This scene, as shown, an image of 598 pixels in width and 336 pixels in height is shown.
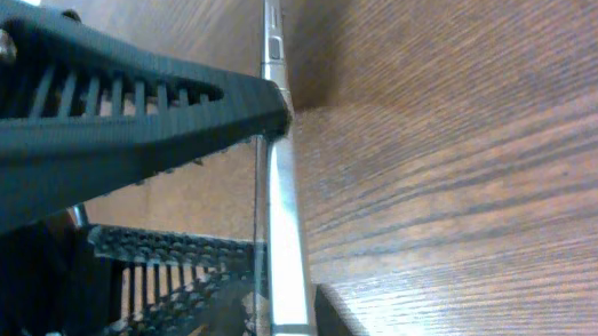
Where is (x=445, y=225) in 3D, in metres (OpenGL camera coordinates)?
(0.061, -0.024, -0.159)

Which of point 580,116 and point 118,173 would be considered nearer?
point 118,173

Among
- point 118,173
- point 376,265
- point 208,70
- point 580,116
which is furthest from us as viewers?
point 376,265

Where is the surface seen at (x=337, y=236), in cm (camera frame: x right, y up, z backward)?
(2.0, -3.6, -19.8)

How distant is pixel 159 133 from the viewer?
7.1 cm

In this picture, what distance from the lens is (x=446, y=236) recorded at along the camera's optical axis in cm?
15.9

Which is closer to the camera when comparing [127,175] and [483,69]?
[127,175]

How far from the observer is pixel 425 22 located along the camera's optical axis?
0.491ft

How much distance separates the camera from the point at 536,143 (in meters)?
0.132

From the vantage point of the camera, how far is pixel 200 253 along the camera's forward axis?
0.481ft

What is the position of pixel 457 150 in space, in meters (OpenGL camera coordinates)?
(0.063, 0.007, -0.150)

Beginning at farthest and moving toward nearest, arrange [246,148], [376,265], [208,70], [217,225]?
[217,225] → [246,148] → [376,265] → [208,70]

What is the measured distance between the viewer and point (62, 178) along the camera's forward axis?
0.062 metres

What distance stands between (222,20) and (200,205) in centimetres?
13.6

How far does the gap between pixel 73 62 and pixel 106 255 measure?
8.6cm

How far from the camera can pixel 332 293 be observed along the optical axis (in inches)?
8.16

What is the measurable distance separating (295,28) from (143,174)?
146mm

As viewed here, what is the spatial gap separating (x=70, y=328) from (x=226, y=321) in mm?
86

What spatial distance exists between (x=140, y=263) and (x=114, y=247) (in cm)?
1.2

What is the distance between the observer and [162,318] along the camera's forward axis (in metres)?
0.128

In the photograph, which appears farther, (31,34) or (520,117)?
(520,117)

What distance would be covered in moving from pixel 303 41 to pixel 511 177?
11.5 cm

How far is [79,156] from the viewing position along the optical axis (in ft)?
0.202
